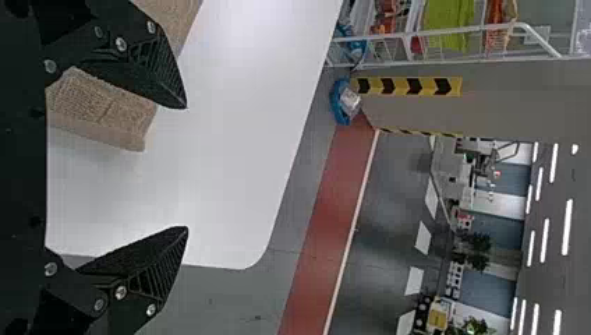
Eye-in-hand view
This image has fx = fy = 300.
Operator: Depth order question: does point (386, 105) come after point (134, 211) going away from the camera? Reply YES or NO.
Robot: YES
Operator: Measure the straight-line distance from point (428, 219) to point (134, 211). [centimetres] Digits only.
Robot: 744
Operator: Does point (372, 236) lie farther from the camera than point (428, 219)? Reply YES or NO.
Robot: NO
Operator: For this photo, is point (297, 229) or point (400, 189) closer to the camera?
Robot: point (297, 229)
